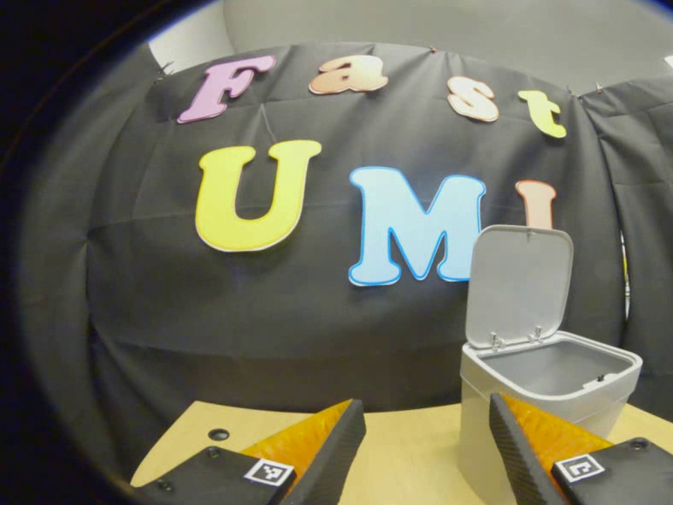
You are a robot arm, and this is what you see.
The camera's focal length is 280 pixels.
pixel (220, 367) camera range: 65.7 cm.
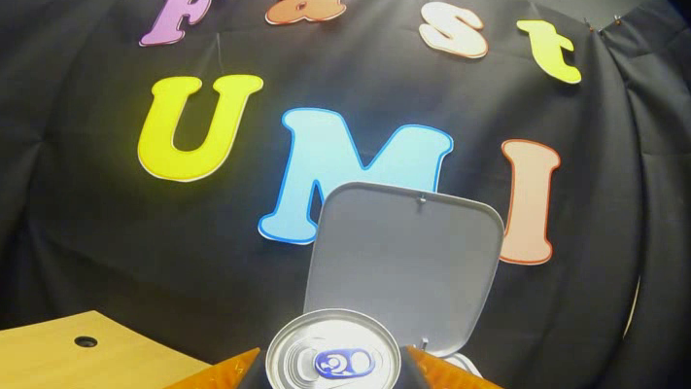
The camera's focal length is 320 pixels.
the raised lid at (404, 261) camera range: 30.5 cm.
